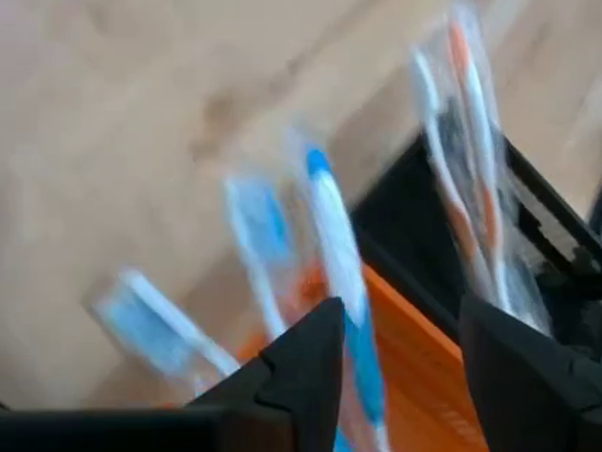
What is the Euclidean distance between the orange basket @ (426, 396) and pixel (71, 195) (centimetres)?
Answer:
19.0 centimeters
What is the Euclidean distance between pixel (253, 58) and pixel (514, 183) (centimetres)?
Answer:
16.6 centimeters
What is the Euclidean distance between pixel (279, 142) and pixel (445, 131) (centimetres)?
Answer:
9.1 centimeters
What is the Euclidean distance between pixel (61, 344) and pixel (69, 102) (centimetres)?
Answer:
11.1 centimeters
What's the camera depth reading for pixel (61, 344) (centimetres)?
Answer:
19.7 centimeters
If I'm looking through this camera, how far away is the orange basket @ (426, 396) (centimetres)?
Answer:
21.8 centimeters
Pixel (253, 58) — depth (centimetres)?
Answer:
26.7 centimeters
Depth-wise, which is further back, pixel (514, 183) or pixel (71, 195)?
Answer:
pixel (514, 183)
